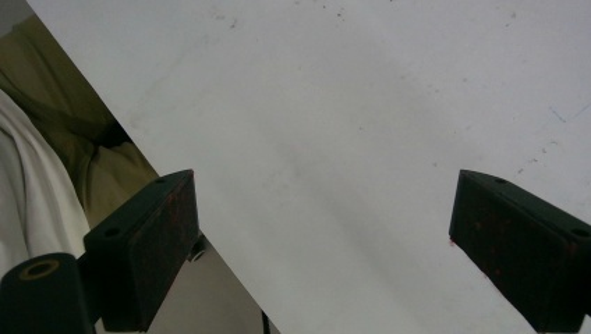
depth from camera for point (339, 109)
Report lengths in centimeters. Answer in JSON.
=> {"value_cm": 24.9}
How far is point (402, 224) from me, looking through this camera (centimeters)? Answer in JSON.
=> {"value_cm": 23.8}
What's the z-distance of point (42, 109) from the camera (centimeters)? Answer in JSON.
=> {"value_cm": 44.8}
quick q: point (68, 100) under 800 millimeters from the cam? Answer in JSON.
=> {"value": true}
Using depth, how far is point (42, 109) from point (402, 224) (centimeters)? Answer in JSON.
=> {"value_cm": 52.3}
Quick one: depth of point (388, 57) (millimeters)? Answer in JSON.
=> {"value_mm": 247}
